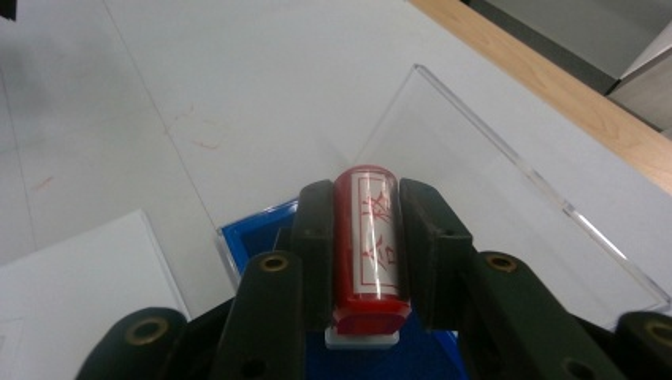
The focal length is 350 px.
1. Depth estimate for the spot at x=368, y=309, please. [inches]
3.1 in
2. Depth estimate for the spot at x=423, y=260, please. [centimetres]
7.6 cm
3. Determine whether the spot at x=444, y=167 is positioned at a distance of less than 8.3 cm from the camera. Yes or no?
no
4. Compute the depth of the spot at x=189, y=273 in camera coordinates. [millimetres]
195 mm
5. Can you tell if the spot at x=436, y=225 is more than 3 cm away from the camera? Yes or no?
yes
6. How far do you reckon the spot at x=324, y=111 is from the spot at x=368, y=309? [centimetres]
22.1 cm
